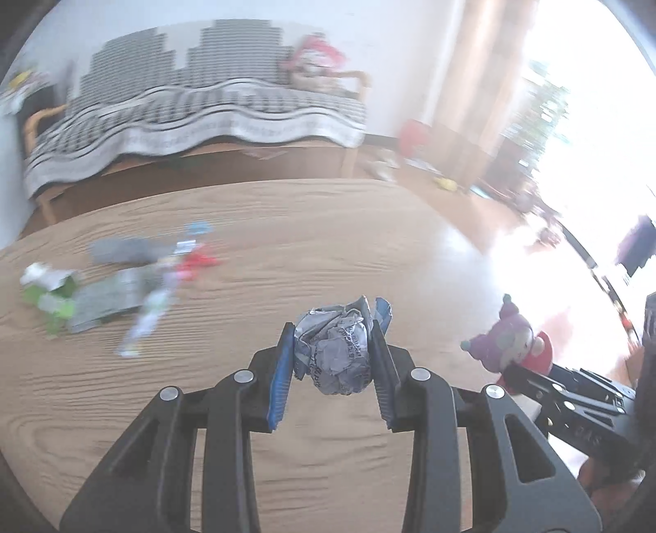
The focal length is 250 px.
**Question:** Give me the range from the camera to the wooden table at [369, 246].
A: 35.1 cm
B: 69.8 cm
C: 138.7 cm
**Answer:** A

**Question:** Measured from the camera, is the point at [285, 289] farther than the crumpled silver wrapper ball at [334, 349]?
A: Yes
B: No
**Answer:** A

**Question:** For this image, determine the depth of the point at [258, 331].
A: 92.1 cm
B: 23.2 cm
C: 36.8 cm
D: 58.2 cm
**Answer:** B

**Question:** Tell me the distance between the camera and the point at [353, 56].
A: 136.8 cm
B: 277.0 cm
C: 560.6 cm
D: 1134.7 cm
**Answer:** A

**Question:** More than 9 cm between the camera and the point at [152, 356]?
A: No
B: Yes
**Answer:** B

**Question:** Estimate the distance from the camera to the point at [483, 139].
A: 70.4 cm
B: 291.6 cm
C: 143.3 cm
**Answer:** C

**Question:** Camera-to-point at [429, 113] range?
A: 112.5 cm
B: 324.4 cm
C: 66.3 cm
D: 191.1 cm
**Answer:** D

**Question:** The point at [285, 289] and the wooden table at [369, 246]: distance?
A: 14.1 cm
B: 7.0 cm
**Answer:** A

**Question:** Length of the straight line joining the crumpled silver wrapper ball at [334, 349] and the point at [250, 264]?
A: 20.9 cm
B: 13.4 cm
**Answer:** A

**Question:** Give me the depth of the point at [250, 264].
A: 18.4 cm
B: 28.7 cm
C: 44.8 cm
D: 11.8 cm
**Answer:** B

